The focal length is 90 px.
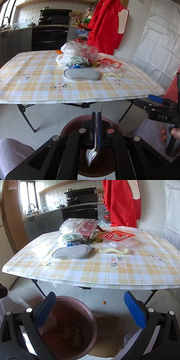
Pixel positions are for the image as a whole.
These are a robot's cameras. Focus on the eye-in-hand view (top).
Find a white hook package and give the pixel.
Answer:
(91, 156)

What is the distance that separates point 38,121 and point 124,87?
740 mm

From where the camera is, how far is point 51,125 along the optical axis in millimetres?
643

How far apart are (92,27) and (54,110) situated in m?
0.916

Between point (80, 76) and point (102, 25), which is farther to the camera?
point (102, 25)

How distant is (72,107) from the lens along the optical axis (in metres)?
0.845

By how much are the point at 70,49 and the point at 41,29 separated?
1.864 metres

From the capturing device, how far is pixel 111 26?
23.92 inches

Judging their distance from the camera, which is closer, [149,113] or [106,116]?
[149,113]

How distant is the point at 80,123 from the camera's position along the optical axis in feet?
1.137

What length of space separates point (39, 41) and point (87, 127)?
2259 mm

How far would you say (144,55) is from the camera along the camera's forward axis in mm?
805

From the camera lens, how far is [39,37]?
1484mm

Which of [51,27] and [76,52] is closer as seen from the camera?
[76,52]

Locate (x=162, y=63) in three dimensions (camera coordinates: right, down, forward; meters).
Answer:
(0.812, -0.307, 0.671)

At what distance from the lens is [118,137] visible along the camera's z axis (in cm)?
6.5

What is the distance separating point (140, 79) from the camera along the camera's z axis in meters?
0.530

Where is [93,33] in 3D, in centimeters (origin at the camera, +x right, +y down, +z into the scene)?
(2.1, -52.3, 65.6)
